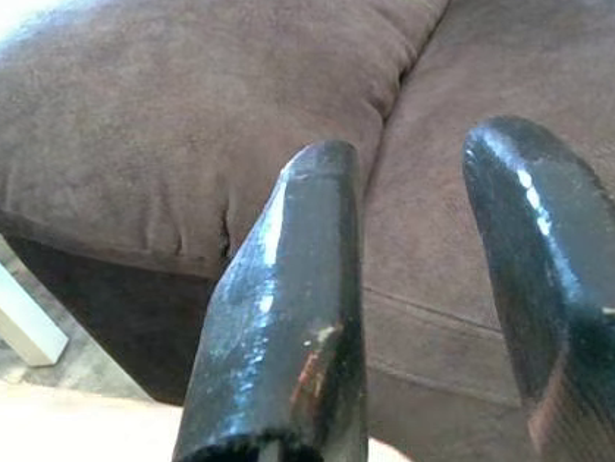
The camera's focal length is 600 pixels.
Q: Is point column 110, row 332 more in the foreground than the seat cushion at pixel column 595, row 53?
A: No
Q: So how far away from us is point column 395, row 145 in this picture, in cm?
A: Roughly 38.5 centimetres.
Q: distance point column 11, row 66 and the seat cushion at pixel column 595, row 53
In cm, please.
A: Close to 35.4 centimetres.
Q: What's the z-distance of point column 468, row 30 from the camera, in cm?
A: That's 46.8 centimetres.
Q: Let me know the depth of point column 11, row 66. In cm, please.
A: I'd say 31.7 centimetres.
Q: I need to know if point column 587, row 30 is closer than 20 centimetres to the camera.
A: No
